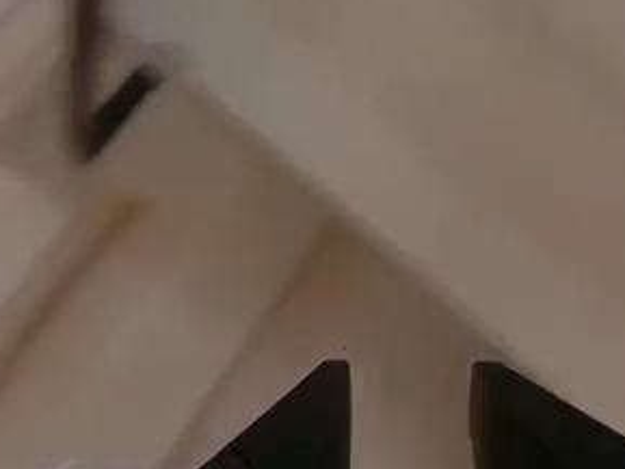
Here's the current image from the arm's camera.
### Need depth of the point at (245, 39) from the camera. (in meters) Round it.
0.18

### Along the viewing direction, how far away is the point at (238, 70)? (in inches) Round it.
7

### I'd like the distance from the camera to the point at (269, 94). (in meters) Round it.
0.18

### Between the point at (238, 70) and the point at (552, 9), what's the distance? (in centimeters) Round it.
12

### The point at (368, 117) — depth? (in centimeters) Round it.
19

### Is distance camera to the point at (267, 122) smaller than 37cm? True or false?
True

